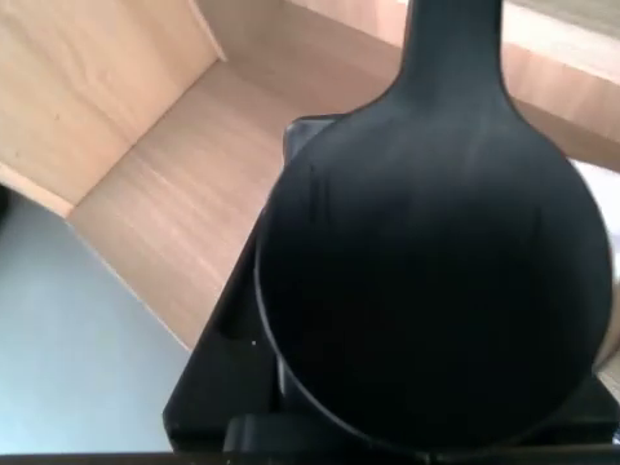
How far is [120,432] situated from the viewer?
117.2 cm

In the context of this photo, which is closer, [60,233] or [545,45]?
[545,45]

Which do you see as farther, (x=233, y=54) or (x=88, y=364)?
(x=88, y=364)

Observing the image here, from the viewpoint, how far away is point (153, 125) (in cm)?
62.0

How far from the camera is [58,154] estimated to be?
1.776 feet

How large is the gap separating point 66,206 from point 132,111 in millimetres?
161

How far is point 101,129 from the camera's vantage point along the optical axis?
564mm

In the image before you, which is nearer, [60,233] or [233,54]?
[233,54]

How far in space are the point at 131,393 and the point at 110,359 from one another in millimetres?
126

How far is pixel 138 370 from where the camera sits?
1226 millimetres

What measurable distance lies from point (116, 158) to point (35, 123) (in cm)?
11.9

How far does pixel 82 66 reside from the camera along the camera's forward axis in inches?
19.75

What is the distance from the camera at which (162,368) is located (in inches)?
47.69

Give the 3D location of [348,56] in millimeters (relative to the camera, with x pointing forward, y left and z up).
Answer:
(575, -53, 243)

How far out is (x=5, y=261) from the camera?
1486mm

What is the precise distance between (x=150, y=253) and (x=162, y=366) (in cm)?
79.4

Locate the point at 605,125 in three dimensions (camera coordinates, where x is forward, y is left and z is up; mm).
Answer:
(441, -319, 115)

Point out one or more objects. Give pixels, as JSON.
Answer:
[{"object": "box", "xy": [226, 388]}]
